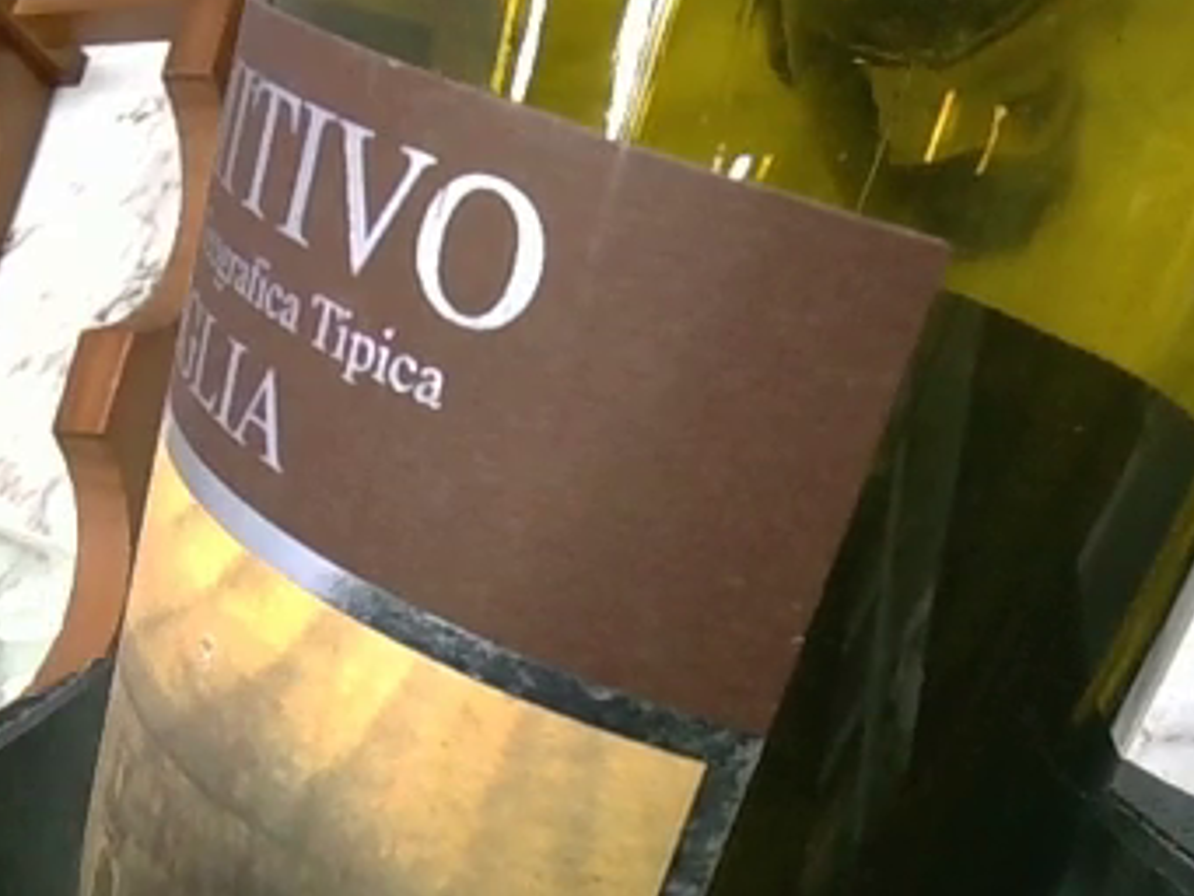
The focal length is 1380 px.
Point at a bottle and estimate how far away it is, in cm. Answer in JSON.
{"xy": [817, 117], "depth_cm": 7.5}
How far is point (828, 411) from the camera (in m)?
0.077
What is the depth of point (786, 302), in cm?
7.5
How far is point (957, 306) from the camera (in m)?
0.077
